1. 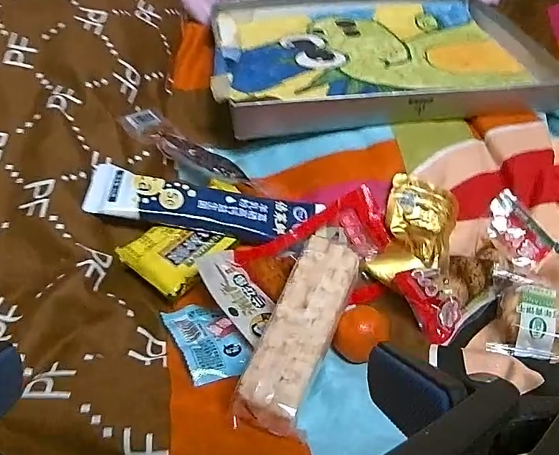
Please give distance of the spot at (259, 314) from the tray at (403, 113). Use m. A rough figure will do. 0.23 meters
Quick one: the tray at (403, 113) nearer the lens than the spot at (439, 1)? yes
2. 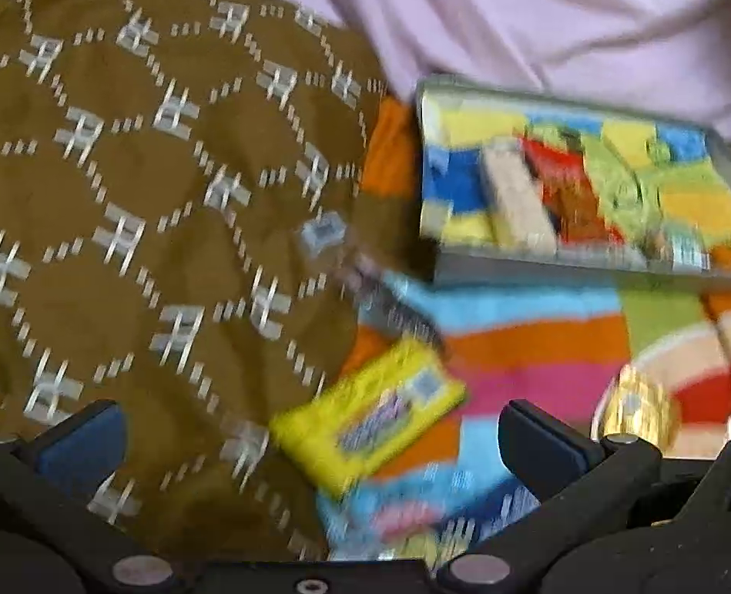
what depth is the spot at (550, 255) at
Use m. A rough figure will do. 0.37 meters
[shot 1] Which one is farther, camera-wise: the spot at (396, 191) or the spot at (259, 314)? the spot at (396, 191)
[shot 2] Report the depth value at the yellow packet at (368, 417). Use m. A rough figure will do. 0.31 meters
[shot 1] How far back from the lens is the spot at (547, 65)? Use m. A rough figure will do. 0.51 meters
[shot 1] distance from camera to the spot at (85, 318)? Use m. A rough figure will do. 0.31 meters
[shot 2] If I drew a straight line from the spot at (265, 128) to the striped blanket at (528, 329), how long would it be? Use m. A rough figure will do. 0.22 meters
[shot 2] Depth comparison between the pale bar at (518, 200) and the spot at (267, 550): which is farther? the pale bar at (518, 200)
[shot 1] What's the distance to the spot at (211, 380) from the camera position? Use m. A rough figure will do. 0.31 meters
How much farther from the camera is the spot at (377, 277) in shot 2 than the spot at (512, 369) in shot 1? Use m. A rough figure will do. 0.07 meters
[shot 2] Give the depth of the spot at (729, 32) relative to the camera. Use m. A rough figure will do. 0.53 meters
